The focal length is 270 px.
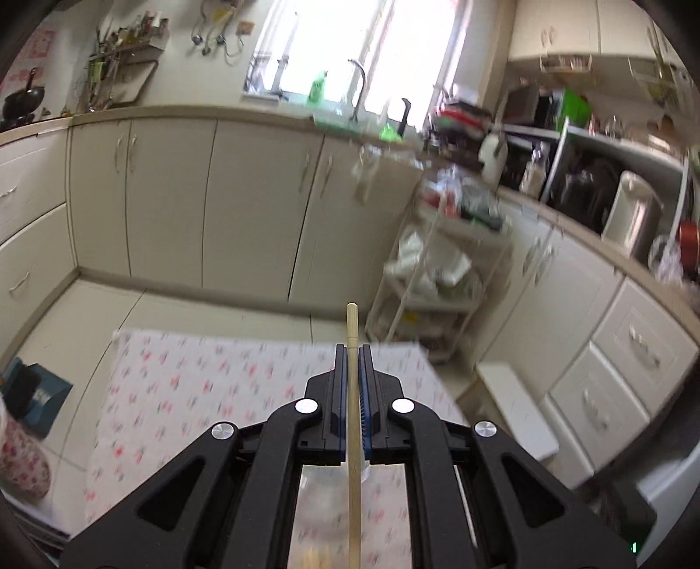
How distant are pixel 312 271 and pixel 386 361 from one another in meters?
0.672

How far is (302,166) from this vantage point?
83.5cm

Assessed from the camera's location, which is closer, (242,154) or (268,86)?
(242,154)

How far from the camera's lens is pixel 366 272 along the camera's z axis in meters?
1.069

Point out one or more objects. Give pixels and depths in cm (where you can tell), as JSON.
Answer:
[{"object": "pale wooden chopstick", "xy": [352, 394]}, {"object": "cherry-print tablecloth", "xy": [197, 385], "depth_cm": 29.6}]

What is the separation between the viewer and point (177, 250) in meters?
0.904

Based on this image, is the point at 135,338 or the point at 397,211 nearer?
the point at 135,338

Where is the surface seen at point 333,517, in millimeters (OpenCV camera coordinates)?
(-15, 242, 203)

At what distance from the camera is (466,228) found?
759 mm

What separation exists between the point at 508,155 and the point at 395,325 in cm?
103.5

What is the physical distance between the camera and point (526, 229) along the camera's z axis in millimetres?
825

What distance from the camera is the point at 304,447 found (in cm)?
6.6

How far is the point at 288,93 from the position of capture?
1.160 metres

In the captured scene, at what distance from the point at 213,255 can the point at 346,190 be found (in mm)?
558

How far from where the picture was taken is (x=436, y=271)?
831 mm

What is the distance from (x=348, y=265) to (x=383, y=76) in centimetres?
115.0

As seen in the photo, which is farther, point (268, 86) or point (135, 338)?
point (268, 86)

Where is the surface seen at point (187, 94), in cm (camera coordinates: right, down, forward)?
(-84.5, -100.3, 96.6)
